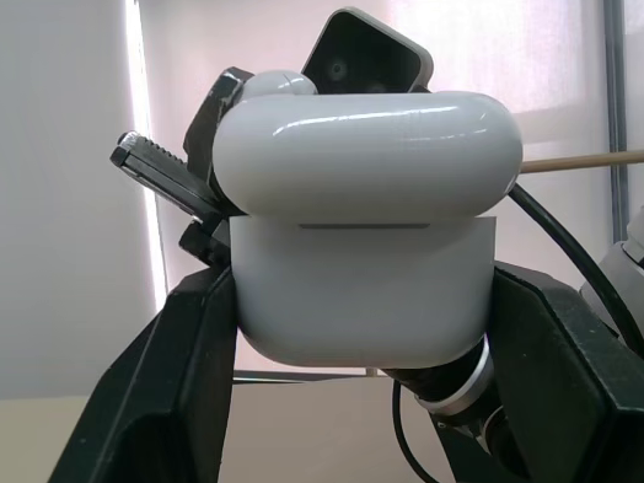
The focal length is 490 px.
estimated depth of the point at (x=495, y=280):
88 mm.
the point at (x=395, y=331) depth value:
90 mm.
the point at (x=167, y=332) distance to camera:
70 mm.
the point at (x=522, y=284) z-depth:
79 mm.
the point at (x=388, y=321) depth from viewpoint:
89 mm.
measured distance the point at (x=495, y=280) to the point at (x=167, y=332):
57 mm.
